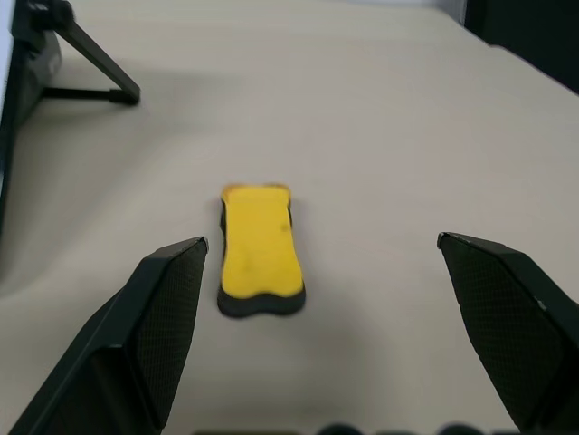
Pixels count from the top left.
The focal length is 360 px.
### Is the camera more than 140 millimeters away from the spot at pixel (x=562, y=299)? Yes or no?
no

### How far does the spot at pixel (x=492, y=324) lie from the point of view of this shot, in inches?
Looks like 3.1 inches.

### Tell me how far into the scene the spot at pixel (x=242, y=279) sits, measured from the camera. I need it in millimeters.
Looks like 152 millimeters.

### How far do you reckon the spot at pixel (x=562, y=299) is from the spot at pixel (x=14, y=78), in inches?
The distance is about 8.5 inches.

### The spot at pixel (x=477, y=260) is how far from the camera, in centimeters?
It's about 8.4 centimeters away.

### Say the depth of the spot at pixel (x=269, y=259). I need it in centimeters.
16.1 centimeters.

